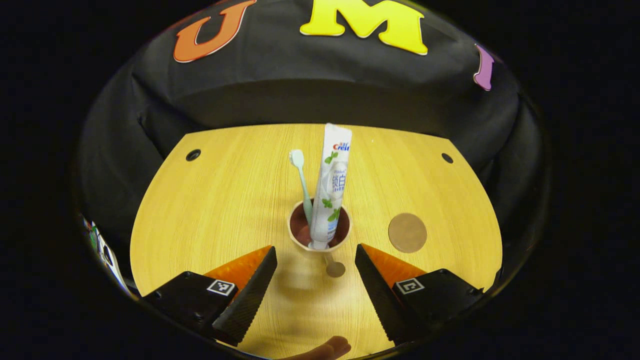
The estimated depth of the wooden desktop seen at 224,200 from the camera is 29.3 cm.
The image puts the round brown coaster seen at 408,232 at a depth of 26.5 cm.
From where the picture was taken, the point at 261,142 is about 42.0 cm away.
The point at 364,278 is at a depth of 11.6 cm.
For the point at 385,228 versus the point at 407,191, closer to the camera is the point at 385,228.
